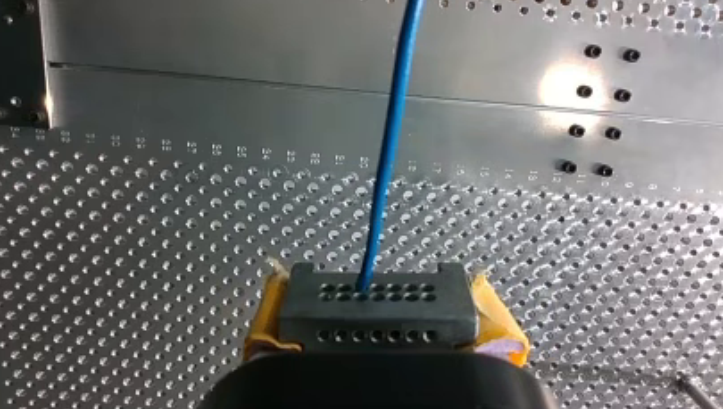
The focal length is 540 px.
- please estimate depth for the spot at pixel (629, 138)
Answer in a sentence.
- The photo places the spot at pixel (629, 138) at a depth of 0.434 metres.
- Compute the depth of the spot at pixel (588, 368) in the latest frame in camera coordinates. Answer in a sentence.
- The camera sees the spot at pixel (588, 368) in the latest frame at a depth of 0.495 metres.
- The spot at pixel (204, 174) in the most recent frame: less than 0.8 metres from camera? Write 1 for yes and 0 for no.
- 1
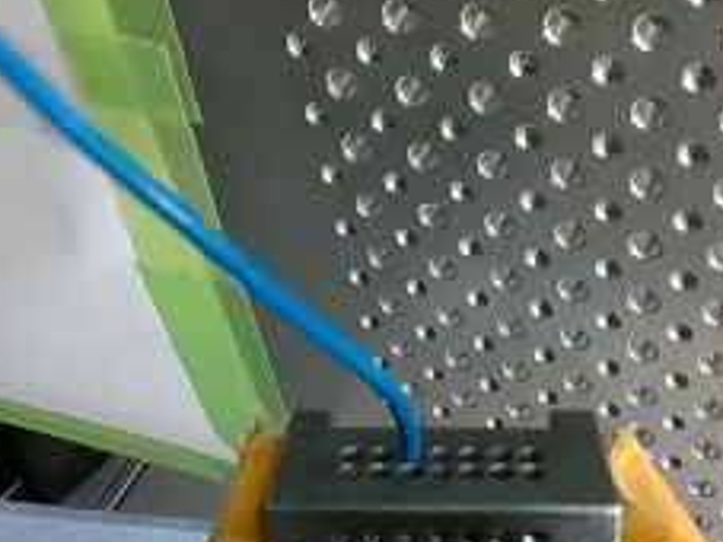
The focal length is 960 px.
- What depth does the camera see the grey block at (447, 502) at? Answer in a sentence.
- From the viewpoint of this photo, the grey block at (447, 502) is 0.107 metres away.
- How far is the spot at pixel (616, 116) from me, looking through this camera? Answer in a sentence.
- From the viewpoint of this photo, the spot at pixel (616, 116) is 0.225 metres away.
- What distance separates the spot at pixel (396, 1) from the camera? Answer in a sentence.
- As far as I can tell, the spot at pixel (396, 1) is 0.230 metres from the camera.
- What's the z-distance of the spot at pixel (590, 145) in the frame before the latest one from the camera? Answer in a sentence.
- The spot at pixel (590, 145) in the frame before the latest one has a depth from the camera of 0.436 metres.
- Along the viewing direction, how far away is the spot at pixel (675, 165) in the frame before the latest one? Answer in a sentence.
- The scene depth at the spot at pixel (675, 165) in the frame before the latest one is 0.440 metres.
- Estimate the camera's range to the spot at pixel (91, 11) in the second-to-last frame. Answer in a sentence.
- The spot at pixel (91, 11) in the second-to-last frame appears at a camera distance of 0.410 metres.
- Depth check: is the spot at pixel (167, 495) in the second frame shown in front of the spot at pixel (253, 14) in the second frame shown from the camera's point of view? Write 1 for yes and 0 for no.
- 0
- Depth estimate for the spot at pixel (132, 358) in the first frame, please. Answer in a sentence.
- The spot at pixel (132, 358) in the first frame sits 0.492 metres from the camera.
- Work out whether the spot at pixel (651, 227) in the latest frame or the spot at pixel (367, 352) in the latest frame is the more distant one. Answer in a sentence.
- Of the spot at pixel (651, 227) in the latest frame and the spot at pixel (367, 352) in the latest frame, the more distant from the viewpoint is the spot at pixel (367, 352) in the latest frame.
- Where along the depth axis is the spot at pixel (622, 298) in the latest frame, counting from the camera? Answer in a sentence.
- Looking through the camera, the spot at pixel (622, 298) in the latest frame is about 0.262 metres away.
